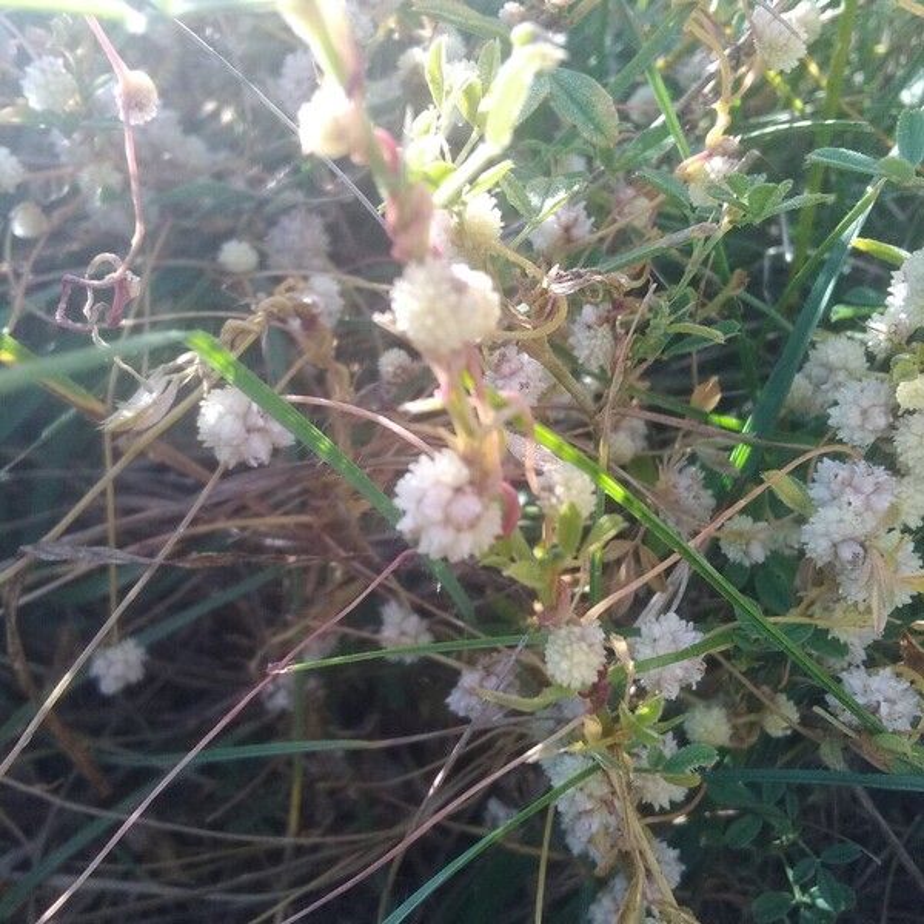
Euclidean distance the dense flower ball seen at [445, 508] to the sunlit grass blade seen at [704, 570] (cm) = 5
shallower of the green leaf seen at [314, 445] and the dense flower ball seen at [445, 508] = dense flower ball
